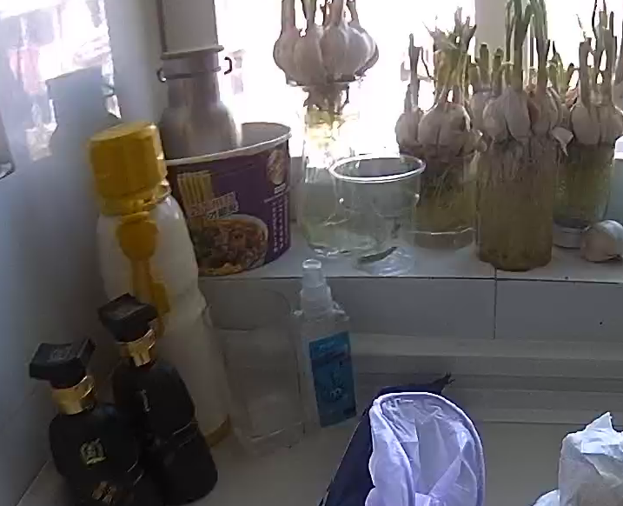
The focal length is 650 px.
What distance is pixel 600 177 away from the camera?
46.2 cm

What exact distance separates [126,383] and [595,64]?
0.40 m

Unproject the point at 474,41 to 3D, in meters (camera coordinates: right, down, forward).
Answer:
(0.130, -0.184, 0.512)

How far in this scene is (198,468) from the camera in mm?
424

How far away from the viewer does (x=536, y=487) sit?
1.286ft

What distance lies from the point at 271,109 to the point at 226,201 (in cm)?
8.8

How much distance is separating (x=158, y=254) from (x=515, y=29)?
11.40 inches

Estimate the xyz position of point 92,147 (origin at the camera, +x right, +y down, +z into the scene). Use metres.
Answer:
(-0.141, -0.072, 0.392)

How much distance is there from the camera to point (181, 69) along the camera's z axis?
1.591 ft

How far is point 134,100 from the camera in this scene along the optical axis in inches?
20.13

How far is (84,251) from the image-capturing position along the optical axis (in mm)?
448

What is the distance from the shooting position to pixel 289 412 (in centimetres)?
47.7

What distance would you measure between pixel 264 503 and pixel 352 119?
0.29 metres

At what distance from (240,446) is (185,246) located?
0.534ft

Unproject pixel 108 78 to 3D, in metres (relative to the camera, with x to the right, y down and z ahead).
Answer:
(-0.161, -0.141, 0.476)

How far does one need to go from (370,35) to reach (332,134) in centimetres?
8.4

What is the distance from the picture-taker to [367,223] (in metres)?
0.51

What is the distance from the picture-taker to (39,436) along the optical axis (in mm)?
384
